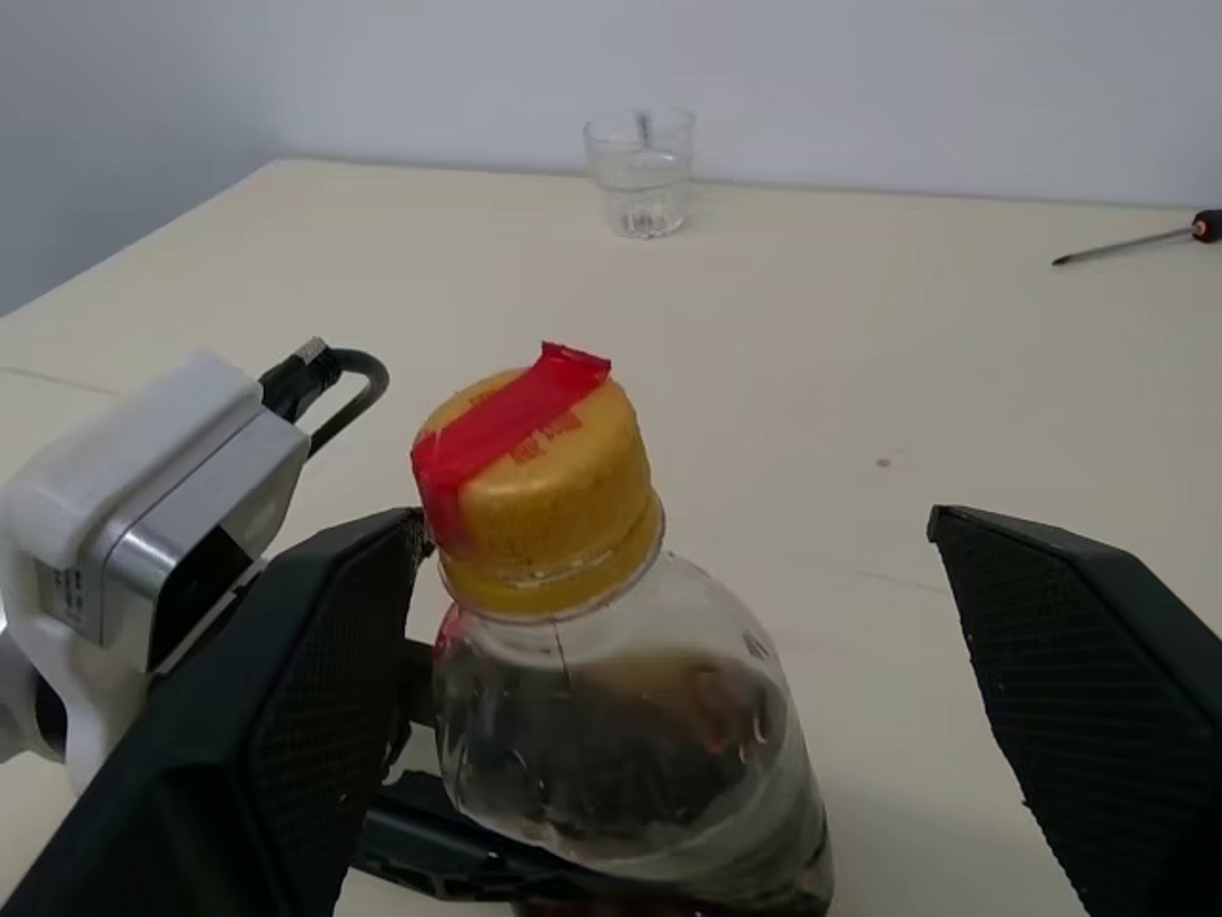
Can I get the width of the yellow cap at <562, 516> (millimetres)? ~31 millimeters
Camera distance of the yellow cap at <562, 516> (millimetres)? ~88 millimeters
